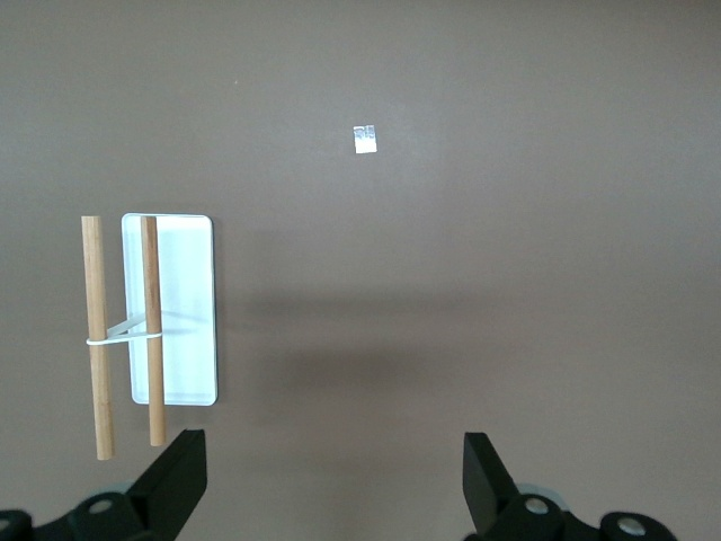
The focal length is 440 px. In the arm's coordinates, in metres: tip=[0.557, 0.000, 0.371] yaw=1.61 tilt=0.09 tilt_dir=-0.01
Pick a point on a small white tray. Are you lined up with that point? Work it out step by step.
Small white tray: at (185, 304)
Spot straight below the gripper: (356, 271)
Gap right in the image ≈ -0.213 m
Gap up in the image ≈ -0.036 m
Image right, in the arm's axes = (cos(yaw), sin(yaw)) = (cos(1.61), sin(1.61)) = (-0.039, 0.999)
Image up, in the arm's axes = (-sin(yaw), cos(yaw)) = (-0.999, -0.039)
Move = gap right * image right + gap up * image up = -0.213 * (-0.039, 0.999) + (-0.036) * (-0.999, -0.039) = (0.044, -0.211) m
New position = tip + move = (0.557, 0.000) + (0.044, -0.211) = (0.601, -0.211) m
Distance to move = sqrt(0.044^2 + (-0.211)^2) = 0.216 m
Lined up (within 0.02 m)? 0.216 >= 0.02, so no
